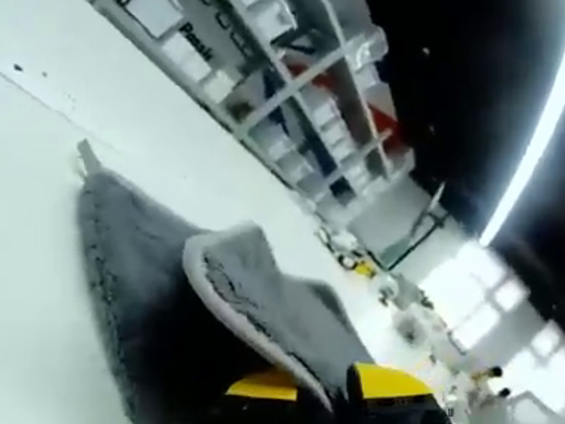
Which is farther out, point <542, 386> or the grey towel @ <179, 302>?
point <542, 386>
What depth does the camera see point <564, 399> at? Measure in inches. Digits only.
125.9
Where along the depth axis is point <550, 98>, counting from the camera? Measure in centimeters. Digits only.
148.4
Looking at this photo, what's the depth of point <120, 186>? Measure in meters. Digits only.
0.176
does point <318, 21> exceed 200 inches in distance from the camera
No
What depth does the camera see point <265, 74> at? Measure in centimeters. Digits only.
285.1
